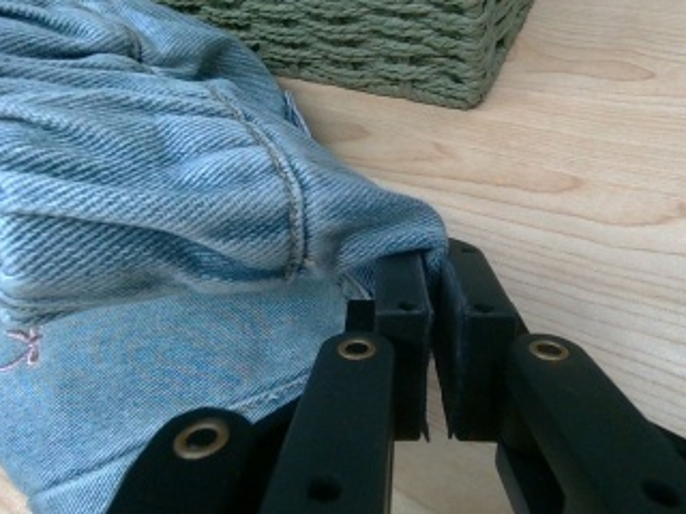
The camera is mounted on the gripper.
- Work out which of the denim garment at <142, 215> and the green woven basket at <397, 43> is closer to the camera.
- The denim garment is nearer.
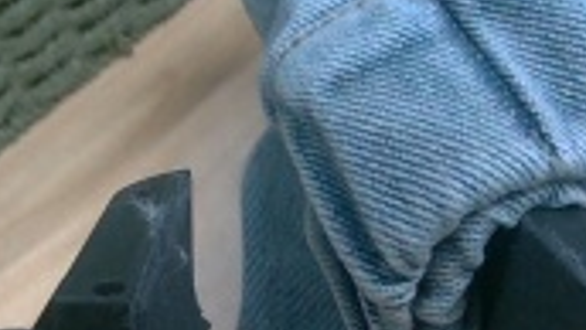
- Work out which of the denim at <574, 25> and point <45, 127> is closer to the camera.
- The denim at <574, 25> is nearer.
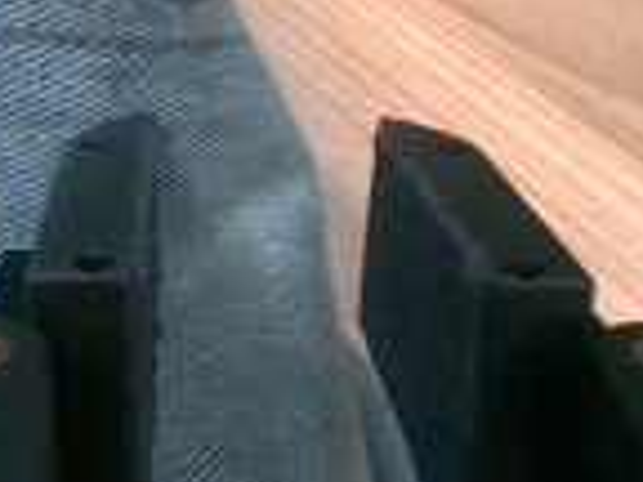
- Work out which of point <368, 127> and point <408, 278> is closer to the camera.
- Point <408, 278> is nearer.
